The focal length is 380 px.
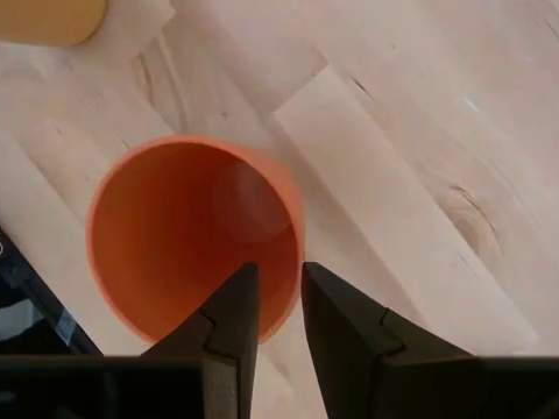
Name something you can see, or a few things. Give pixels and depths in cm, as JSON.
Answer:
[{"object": "red-orange cup", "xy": [190, 221], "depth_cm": 19.2}]

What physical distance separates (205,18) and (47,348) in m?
0.256

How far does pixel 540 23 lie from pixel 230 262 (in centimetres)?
19.2

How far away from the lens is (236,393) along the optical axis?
0.224 ft

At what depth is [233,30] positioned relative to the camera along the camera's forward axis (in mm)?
209

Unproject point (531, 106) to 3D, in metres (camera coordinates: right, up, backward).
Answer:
(0.124, 0.051, -0.196)

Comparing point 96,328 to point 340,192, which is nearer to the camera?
point 340,192

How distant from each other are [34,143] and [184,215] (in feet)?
0.447

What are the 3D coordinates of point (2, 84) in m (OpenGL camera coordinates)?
(-0.183, 0.083, -0.235)

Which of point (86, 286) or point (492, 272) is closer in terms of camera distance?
point (492, 272)

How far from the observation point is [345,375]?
7.8 centimetres

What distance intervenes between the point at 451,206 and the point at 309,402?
0.151 metres

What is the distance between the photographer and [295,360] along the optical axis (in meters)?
0.242

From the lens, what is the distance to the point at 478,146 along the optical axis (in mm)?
203

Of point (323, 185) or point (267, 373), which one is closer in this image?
point (323, 185)

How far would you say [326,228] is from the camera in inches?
8.76

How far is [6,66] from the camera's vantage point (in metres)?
0.232

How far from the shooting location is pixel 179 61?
8.51 inches
